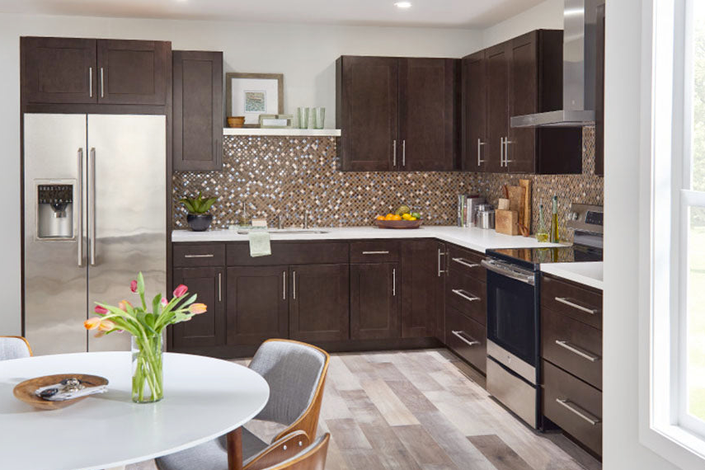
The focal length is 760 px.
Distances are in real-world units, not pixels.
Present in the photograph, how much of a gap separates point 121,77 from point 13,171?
125cm

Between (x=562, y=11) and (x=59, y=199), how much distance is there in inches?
141

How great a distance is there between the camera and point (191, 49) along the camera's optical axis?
5896mm

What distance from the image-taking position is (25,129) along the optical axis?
16.8ft

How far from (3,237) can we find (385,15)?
3.32m

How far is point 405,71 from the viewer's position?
5864 mm

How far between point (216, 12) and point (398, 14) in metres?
1.35

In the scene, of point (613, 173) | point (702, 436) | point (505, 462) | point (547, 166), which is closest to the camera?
point (702, 436)

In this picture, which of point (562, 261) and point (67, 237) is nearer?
point (562, 261)

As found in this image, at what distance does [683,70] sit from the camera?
6.93 feet

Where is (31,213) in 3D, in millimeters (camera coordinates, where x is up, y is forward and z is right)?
(141, 5126, -2152)

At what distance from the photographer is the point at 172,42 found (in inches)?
231

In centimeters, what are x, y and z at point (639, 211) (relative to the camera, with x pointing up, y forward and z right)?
(7, 226, 85)

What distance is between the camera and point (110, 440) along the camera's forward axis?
188 centimetres

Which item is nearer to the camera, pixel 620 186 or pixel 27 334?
pixel 620 186

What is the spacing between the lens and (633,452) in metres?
2.36

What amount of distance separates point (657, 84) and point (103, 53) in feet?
13.4

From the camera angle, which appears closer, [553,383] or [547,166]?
[553,383]

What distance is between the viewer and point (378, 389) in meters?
4.71

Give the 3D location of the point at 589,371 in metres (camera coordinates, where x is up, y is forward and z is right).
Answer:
(-0.60, 3.38, 1.05)

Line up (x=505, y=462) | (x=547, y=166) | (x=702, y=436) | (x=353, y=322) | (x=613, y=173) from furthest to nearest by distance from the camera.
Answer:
(x=353, y=322) → (x=547, y=166) → (x=505, y=462) → (x=613, y=173) → (x=702, y=436)

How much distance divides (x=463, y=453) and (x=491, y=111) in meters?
2.64

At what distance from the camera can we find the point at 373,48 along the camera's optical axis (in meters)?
6.19
